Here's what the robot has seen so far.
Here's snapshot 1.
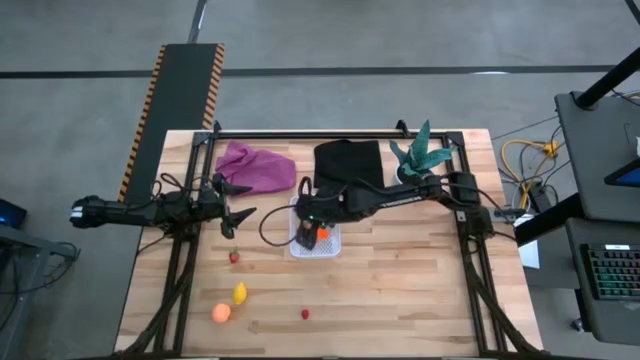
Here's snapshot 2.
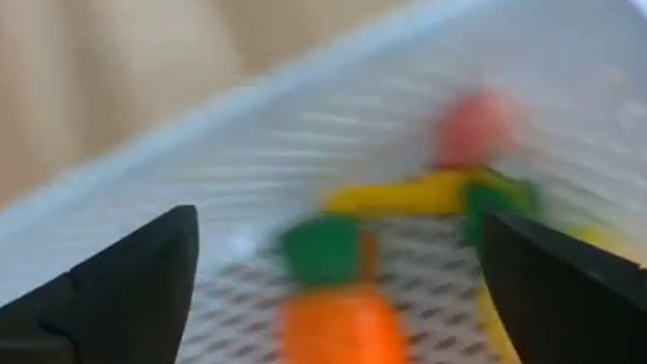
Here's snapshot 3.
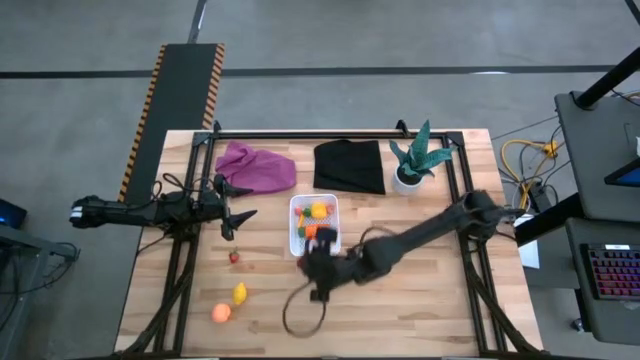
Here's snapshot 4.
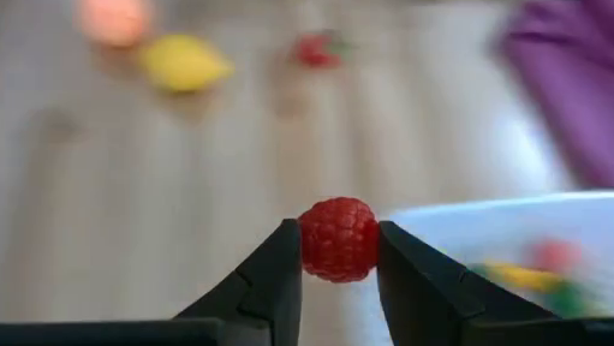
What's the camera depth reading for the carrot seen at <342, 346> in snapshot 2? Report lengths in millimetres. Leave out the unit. 165
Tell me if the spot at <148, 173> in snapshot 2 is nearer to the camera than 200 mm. Yep
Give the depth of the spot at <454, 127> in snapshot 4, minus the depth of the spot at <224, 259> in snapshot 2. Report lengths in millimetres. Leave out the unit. 154
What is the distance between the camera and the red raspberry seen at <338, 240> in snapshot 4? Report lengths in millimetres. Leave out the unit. 104
